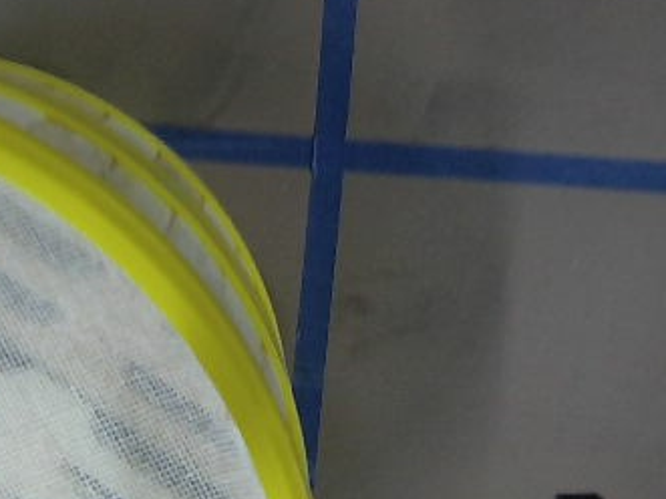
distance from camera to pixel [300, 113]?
That's 28.5 cm.
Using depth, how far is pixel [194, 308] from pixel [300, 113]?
roughly 12.7 cm
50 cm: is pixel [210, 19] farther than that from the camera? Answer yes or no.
No
